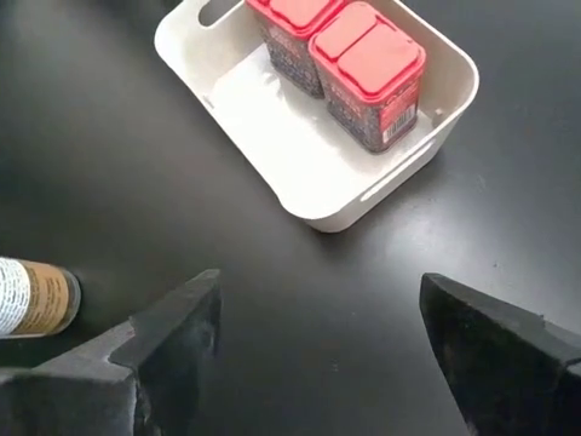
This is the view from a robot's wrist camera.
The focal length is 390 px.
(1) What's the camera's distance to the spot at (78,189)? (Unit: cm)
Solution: 36.8 centimetres
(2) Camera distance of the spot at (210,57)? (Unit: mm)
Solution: 325 millimetres
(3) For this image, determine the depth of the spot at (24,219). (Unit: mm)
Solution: 372 millimetres
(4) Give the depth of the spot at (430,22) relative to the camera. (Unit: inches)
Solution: 13.1 inches
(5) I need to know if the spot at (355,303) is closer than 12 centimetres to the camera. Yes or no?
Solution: no
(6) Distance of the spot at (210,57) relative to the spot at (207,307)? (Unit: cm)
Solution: 28.4 centimetres
